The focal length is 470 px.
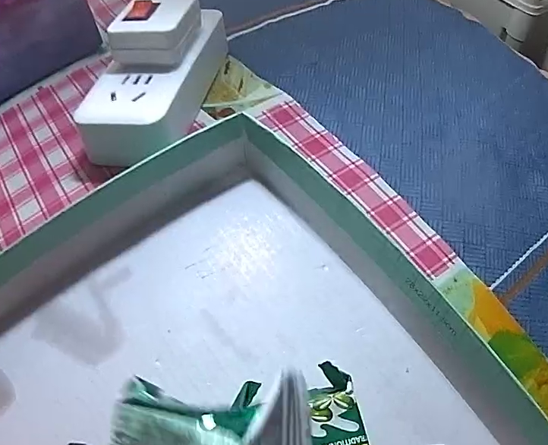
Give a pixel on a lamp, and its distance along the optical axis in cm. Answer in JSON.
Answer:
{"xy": [153, 91], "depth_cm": 21.9}

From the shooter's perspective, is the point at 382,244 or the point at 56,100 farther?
the point at 56,100

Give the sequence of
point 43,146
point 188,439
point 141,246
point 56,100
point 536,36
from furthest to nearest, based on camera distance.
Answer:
point 536,36 → point 56,100 → point 43,146 → point 141,246 → point 188,439

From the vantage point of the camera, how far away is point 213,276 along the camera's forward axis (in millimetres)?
191

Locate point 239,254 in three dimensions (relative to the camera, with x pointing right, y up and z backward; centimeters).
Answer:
(-1.5, -1.3, -19.8)

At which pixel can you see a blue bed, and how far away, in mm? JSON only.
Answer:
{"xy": [472, 106], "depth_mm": 259}

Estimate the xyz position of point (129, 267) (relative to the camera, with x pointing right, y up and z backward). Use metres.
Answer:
(-0.062, -0.018, -0.195)

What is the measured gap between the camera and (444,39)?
0.988 feet

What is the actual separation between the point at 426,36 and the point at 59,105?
24.9cm

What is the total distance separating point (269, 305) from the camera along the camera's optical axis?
183 mm

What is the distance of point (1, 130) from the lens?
0.854 ft

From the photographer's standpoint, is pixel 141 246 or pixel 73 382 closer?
pixel 73 382

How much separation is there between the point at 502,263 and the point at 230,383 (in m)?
0.133

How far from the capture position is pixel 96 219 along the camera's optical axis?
0.189 meters

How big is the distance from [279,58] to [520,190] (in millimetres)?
162

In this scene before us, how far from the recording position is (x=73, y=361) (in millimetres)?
170

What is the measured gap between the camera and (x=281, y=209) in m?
0.211

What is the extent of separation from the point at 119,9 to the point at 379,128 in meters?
0.229

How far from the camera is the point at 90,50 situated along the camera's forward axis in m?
0.298
